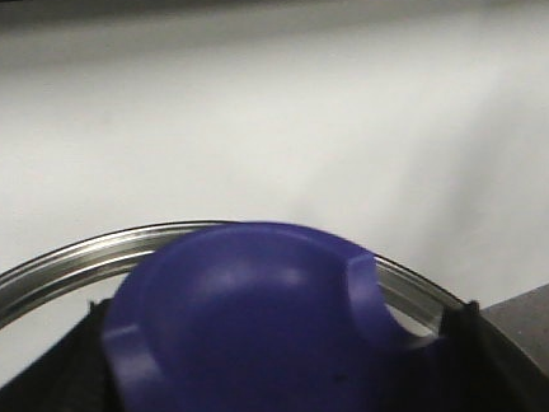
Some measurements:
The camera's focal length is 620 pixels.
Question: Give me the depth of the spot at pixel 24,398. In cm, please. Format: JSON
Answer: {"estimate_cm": 8.0}

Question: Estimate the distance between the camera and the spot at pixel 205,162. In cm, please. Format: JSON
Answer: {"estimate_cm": 34.7}

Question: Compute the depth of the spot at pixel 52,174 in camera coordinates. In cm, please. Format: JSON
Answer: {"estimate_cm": 31.0}

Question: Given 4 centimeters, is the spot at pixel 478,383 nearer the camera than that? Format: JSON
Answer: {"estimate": false}

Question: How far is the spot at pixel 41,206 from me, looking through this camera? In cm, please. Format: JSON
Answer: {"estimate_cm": 31.4}

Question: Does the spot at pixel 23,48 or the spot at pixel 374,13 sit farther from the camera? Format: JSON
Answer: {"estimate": "spot at pixel 374,13"}

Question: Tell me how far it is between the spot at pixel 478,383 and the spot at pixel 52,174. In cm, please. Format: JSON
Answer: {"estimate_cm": 26.0}

